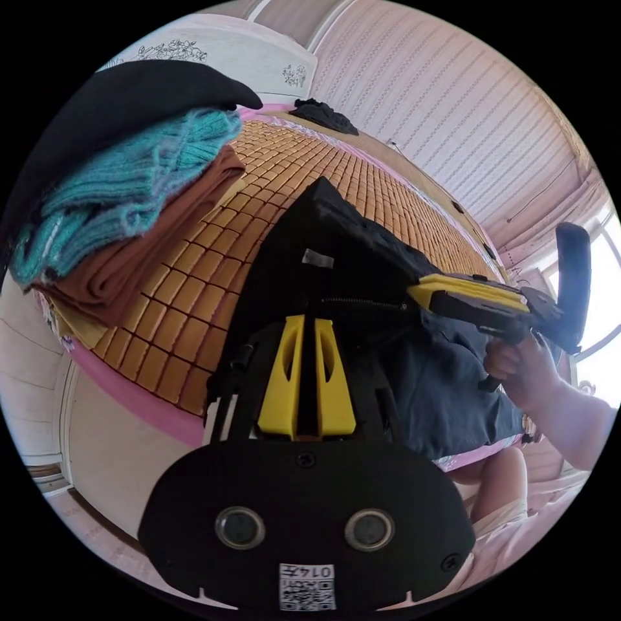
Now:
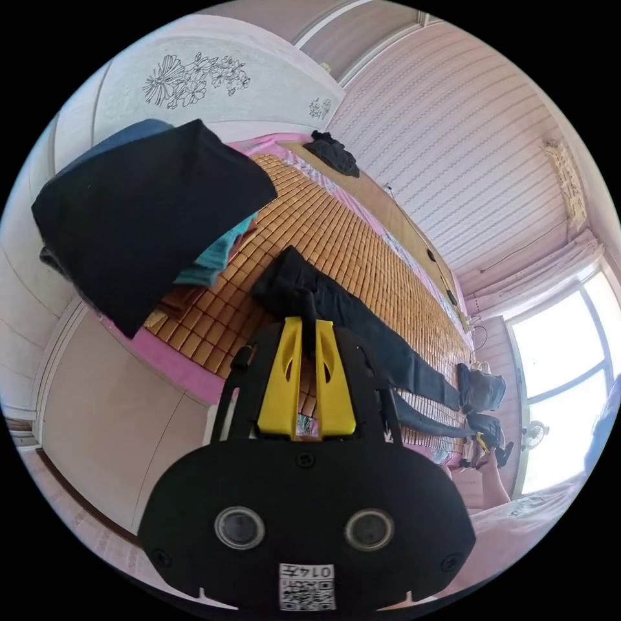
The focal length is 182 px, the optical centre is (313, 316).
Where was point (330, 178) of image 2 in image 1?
[329, 135]
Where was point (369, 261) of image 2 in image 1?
[405, 209]
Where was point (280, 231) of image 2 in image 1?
[282, 178]
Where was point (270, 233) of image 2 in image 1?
[268, 182]
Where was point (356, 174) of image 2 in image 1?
[355, 133]
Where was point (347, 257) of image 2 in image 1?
[379, 202]
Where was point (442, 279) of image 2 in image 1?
[475, 232]
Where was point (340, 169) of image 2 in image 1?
[336, 128]
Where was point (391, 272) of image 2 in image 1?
[430, 221]
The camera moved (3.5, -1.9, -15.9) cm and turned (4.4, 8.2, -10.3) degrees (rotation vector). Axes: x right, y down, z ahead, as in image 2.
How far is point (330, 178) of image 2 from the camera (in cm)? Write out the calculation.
In image 1: (329, 135)
Lens distortion: too large to triangulate
Depth ≈ 82.0 cm
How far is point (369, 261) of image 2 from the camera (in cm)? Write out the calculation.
In image 1: (405, 209)
Lens distortion: too large to triangulate
Depth ≈ 64.2 cm
